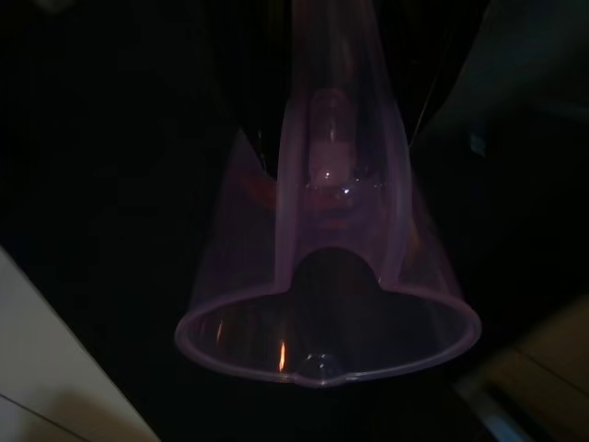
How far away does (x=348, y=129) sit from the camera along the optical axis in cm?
7.6

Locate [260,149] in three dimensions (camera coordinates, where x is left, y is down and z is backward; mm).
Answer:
(7, -15, -71)

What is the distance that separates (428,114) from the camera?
7.2 centimetres

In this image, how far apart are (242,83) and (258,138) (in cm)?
1.0

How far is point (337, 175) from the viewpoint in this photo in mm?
78

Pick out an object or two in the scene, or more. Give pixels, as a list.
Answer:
- translucent purple plastic cup [327, 277]

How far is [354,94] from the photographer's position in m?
0.076

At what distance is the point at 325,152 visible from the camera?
0.077 metres

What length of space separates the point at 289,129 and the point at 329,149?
10 mm

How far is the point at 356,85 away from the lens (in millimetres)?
76

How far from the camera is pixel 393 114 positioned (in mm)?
74

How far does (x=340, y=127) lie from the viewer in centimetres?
7.6

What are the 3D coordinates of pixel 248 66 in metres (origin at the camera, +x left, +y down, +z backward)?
(0.008, -0.028, -0.065)
